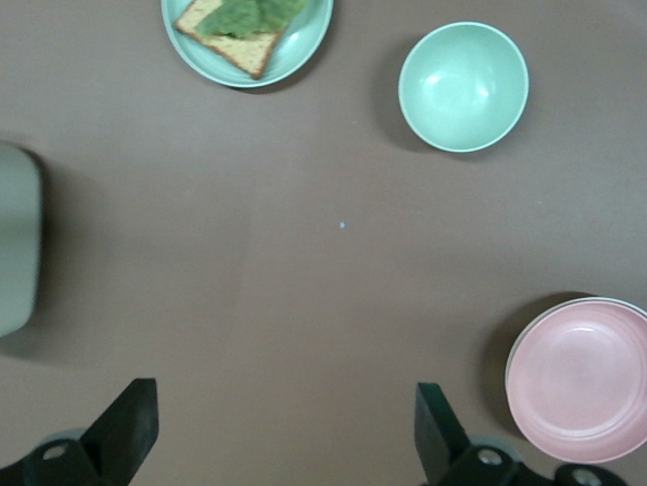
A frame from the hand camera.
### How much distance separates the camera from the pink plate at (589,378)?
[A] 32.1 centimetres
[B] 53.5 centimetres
B

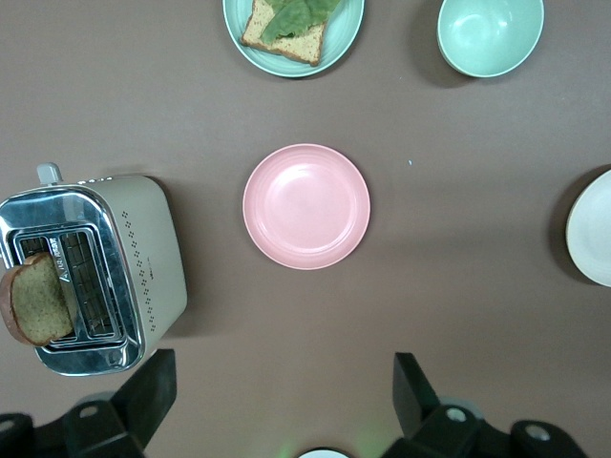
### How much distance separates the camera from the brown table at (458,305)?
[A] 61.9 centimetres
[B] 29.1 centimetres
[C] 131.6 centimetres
A

